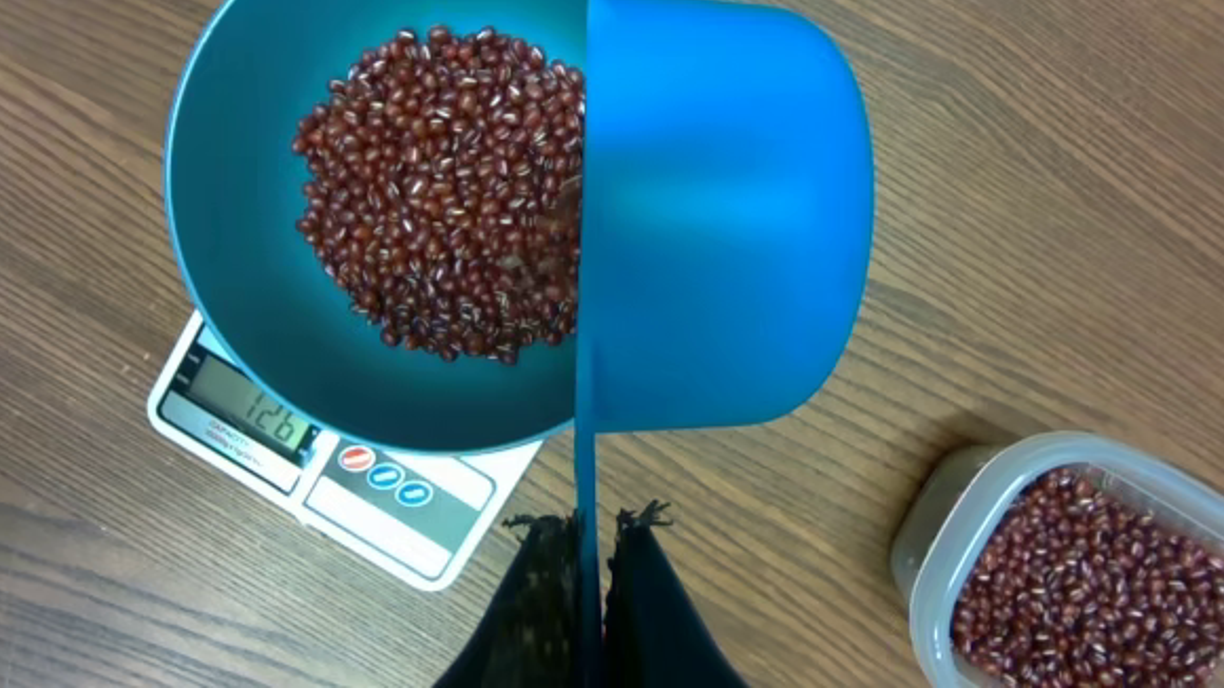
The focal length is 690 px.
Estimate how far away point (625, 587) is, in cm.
7.2
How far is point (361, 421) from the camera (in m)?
0.21
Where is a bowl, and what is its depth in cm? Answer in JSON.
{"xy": [980, 478], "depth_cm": 25.3}
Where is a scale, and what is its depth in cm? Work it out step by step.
Pixel: (408, 507)
Opposite edges: (167, 359), (492, 522)
Span in pixels = sqrt((492 - 167)^2 + (522 - 359)^2) = 364 px
True span ≈ 15.4 cm
Distance = focal length * true span / span in pixels = 690 * 15.4 / 364 = 29.2 cm
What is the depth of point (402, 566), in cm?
29.5
